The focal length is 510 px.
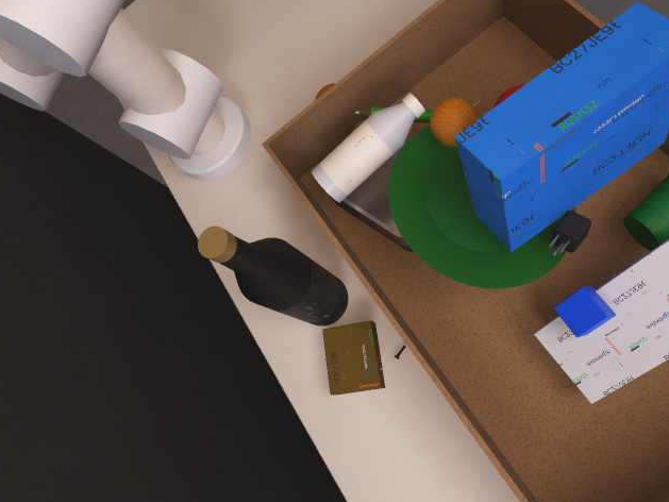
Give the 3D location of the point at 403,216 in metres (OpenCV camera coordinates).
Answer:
(0.081, -0.040, 0.591)

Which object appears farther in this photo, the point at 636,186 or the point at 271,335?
the point at 271,335

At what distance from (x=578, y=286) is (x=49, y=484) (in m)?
0.631

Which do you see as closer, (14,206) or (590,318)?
(590,318)

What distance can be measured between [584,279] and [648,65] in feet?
0.890

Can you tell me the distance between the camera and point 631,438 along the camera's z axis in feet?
1.855

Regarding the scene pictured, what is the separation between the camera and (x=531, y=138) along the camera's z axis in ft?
1.477

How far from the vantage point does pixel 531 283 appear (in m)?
0.641

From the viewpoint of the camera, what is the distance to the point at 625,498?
553 millimetres

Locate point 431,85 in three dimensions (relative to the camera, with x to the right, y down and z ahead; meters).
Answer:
(0.145, -0.248, 0.757)

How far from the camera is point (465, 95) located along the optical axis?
73.6 cm

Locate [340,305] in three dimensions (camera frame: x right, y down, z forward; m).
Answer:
(0.009, 0.074, 0.686)

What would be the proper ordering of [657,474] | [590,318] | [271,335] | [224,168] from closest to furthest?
[590,318]
[657,474]
[271,335]
[224,168]

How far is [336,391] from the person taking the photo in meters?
0.655

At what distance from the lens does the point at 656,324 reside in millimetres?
512

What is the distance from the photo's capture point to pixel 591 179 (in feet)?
1.764

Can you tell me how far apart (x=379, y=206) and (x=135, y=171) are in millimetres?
878

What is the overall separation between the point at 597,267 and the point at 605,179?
0.400ft

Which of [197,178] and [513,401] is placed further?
[197,178]

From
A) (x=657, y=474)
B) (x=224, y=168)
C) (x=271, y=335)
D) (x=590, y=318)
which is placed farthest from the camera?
(x=224, y=168)

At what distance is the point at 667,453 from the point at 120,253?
91.0 cm

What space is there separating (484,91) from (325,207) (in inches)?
11.15

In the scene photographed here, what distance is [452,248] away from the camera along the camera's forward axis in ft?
1.929
